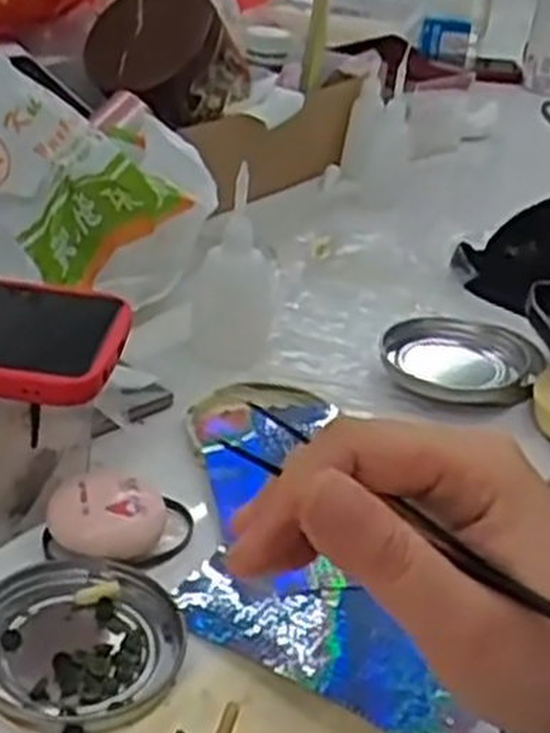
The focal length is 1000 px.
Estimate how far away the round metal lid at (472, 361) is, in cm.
56.3
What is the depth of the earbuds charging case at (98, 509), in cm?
42.1
